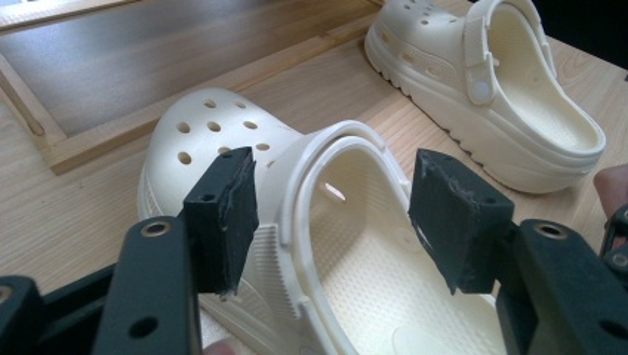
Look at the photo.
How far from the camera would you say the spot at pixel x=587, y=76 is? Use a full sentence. The estimated depth of the spot at pixel x=587, y=76 from the camera is 435 millimeters.
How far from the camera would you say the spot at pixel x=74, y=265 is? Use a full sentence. The estimated depth of the spot at pixel x=74, y=265 from the camera is 190 millimeters.
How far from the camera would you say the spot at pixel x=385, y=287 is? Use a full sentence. The estimated depth of the spot at pixel x=385, y=287 from the camera is 196 millimeters.
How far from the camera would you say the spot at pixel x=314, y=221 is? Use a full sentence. The estimated depth of the spot at pixel x=314, y=221 from the camera is 210 millimeters.
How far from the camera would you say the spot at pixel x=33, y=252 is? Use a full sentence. The estimated depth of the spot at pixel x=33, y=252 from the camera is 192 millimeters.
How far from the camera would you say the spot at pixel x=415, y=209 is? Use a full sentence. The estimated depth of the spot at pixel x=415, y=209 from the camera is 114 millimeters.
